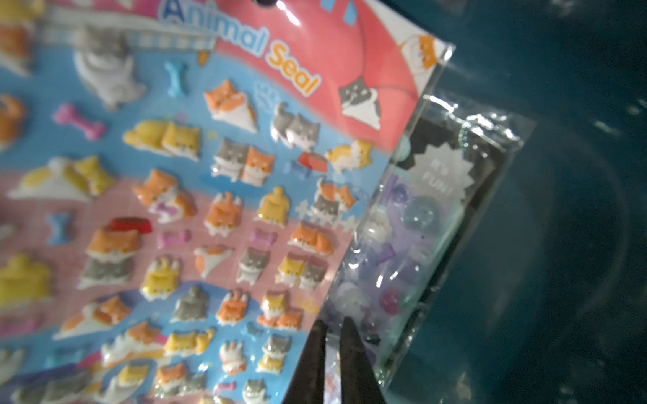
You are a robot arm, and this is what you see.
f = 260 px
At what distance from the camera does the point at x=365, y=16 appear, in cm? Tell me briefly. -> The point at x=365, y=16 lies at roughly 6.4 centimetres from the camera.
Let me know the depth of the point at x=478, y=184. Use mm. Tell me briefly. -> From the lens, the point at x=478, y=184 is about 78 millimetres away.
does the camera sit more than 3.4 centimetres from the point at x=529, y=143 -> Yes
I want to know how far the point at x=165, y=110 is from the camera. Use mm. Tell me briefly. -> The point at x=165, y=110 is at a depth of 63 millimetres.
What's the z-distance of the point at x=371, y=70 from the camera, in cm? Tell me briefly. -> The point at x=371, y=70 is at a depth of 6.9 centimetres.
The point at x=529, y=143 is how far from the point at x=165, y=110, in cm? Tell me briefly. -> The estimated distance from the point at x=529, y=143 to the point at x=165, y=110 is 9.9 centimetres.
